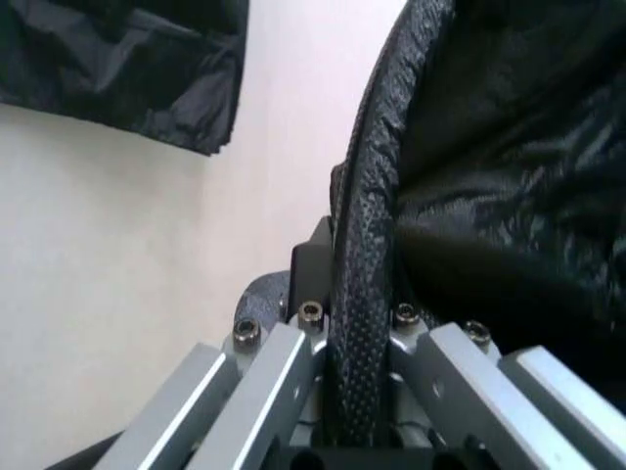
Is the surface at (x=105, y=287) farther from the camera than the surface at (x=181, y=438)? Yep
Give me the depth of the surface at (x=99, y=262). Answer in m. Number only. 0.386
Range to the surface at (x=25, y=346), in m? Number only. 0.353
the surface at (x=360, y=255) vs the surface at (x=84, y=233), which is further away surface at (x=84, y=233)
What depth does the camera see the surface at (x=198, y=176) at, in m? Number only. 0.452
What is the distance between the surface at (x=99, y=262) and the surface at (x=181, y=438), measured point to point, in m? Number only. 0.396
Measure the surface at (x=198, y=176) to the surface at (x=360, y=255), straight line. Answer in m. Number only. 0.405
